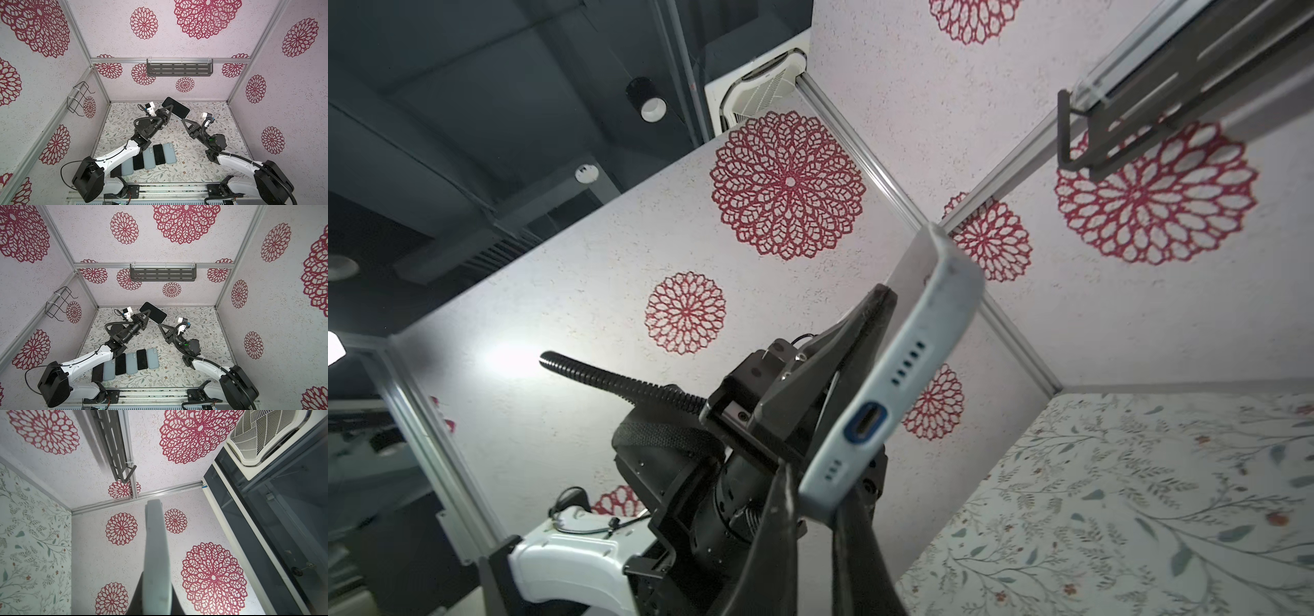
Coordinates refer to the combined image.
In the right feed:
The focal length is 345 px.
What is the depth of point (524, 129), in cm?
250.6
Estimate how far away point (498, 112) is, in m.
2.329
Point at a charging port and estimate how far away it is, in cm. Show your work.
Location: (863, 420)
Edge pixels: (850, 442), (881, 405)
Span in the image = √((881 - 850)² + (442 - 405)²) = 48 px
Physical span ≈ 1.1 cm
Depth = focal length · physical span / span in the image = 345 · 1.1 / 48 = 7.9 cm
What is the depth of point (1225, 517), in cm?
35.4
